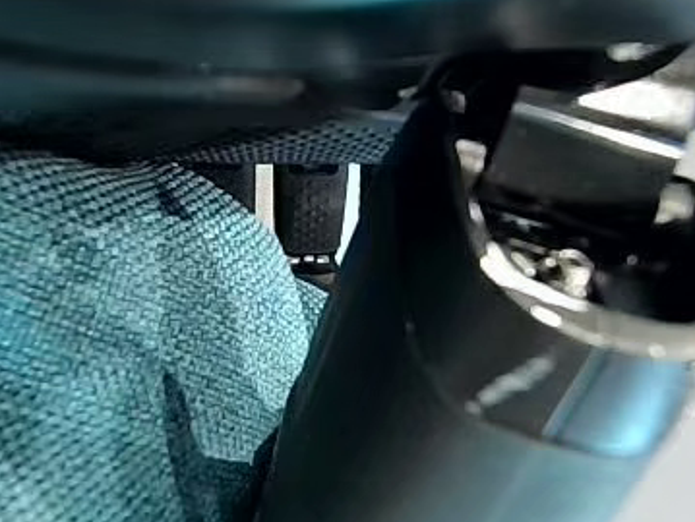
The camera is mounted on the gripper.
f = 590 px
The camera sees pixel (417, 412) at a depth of 66 millimetres.
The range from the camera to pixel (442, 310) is 63 millimetres.
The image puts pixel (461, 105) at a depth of 69 millimetres.
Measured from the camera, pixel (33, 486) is 70 millimetres away.
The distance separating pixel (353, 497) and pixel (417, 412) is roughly 16 millimetres.
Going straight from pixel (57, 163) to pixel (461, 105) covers 53 millimetres.
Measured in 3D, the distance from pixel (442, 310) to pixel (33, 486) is 53 millimetres.
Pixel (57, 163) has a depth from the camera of 76 millimetres.
